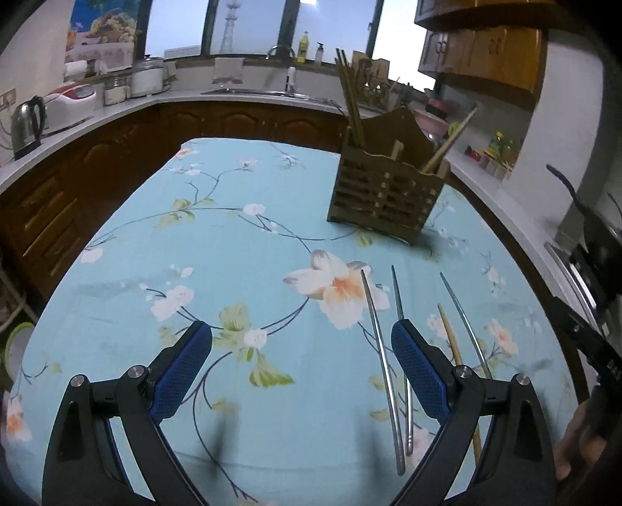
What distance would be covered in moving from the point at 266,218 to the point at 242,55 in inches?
71.44

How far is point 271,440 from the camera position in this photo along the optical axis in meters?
0.133

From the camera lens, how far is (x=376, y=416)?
15.5 centimetres

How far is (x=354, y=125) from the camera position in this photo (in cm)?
25.9

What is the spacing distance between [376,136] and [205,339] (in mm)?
331

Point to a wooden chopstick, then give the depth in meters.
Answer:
[451, 338], 0.219 meters

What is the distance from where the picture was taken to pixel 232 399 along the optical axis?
0.151 metres

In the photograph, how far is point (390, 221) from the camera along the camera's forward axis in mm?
324

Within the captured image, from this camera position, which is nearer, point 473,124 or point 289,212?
point 289,212

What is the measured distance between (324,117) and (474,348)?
1232 millimetres

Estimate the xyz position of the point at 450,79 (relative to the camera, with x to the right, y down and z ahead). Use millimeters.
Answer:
(1045, -1215, 1066)

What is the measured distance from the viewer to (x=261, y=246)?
28.0 cm

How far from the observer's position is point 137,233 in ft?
0.849

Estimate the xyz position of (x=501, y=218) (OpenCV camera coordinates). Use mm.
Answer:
(528, -98, 457)

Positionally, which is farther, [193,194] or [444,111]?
[444,111]

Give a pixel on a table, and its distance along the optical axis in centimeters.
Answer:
[128,272], 21.3 centimeters

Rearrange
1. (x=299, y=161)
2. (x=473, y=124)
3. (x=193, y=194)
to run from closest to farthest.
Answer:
(x=193, y=194) < (x=299, y=161) < (x=473, y=124)

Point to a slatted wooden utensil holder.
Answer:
(383,194)

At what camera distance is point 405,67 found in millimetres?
1324

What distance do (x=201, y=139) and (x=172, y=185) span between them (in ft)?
0.860
